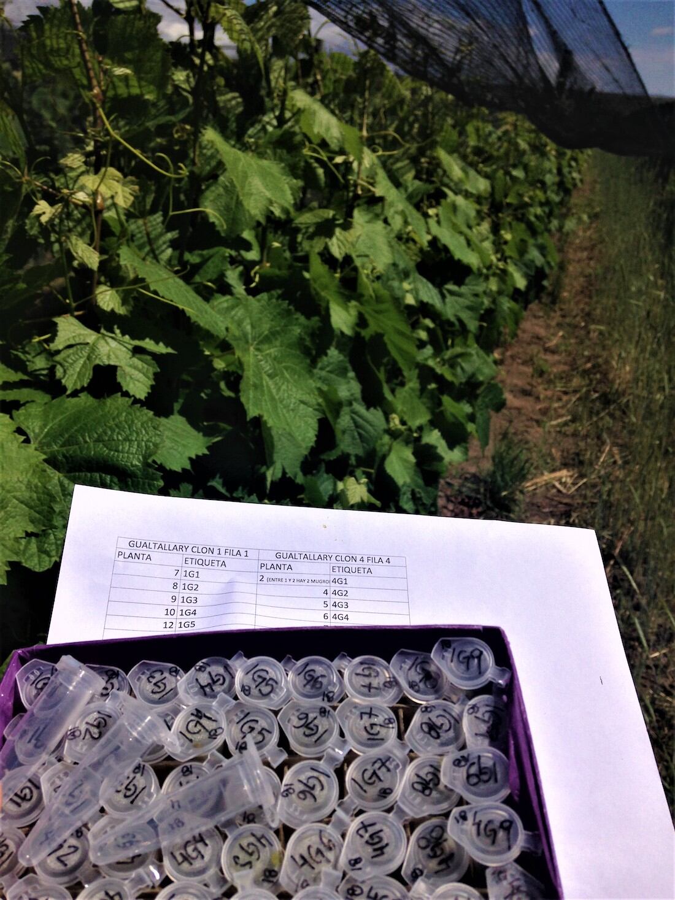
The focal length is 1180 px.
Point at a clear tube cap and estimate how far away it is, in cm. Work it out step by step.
Pixel: (491, 832)
Endpoints: (448, 818), (539, 849)
Apparent size = √((539 - 448)² + (849 - 818)²) = 96 px
Physical size ≈ 1.9 cm
Distance from the camera = focal length × physical size / apparent size = 1180 × 1.9 / 96 = 23.4 cm
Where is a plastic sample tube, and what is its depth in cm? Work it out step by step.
Pixel: (190, 809)
Endpoints: (91, 856), (264, 775)
Apparent size = √((264 - 91)² + (856 - 775)²) = 191 px
Physical size ≈ 3.8 cm
Distance from the camera = focal length × physical size / apparent size = 1180 × 3.8 / 191 = 23.5 cm
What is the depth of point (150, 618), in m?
0.269
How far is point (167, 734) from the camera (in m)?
0.243
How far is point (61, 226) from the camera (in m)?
0.320
